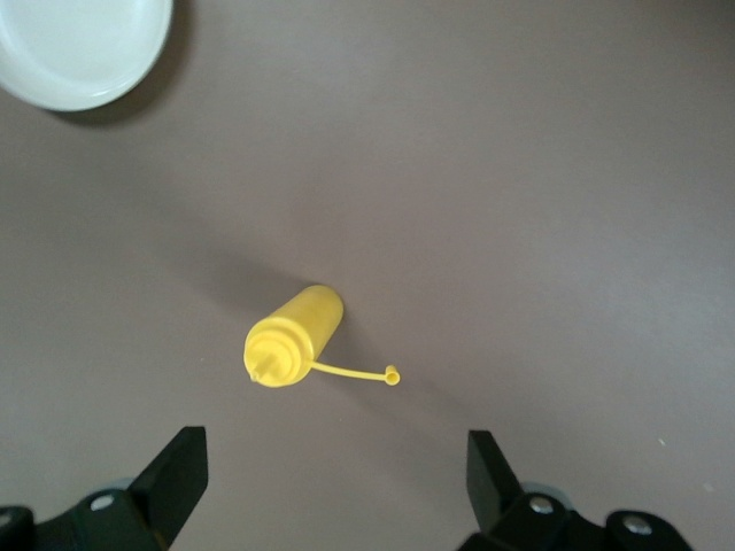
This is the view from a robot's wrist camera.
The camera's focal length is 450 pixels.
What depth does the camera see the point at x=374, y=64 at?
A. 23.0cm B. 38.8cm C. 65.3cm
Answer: B.
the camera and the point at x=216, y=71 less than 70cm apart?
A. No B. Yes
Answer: B.
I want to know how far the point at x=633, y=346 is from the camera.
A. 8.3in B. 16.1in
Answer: B.
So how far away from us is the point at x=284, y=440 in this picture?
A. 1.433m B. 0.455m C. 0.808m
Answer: B.
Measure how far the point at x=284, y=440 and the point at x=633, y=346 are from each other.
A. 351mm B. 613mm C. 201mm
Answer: A.
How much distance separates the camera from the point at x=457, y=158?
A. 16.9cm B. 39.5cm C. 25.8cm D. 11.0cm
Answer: B.
